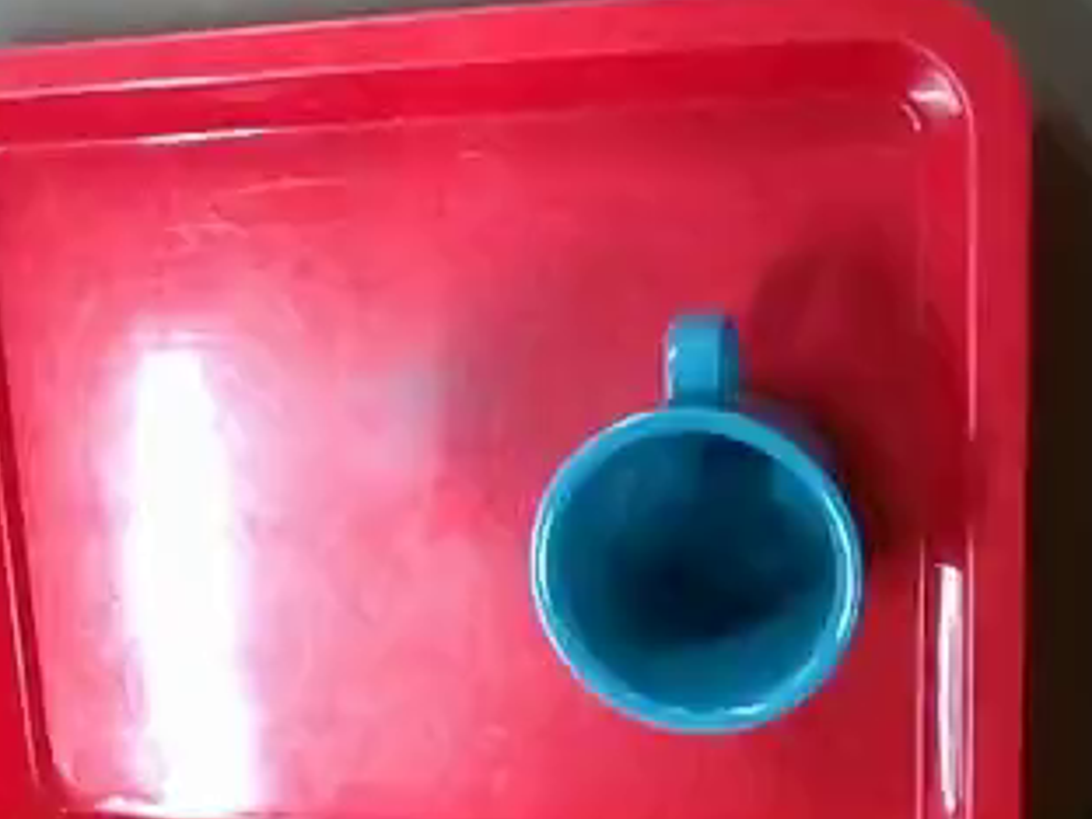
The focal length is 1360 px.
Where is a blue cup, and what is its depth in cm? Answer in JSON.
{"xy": [691, 565], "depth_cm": 37.2}
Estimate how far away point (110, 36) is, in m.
0.396
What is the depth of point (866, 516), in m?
0.365
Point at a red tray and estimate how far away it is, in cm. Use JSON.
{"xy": [260, 519], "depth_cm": 41.1}
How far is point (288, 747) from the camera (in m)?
0.422
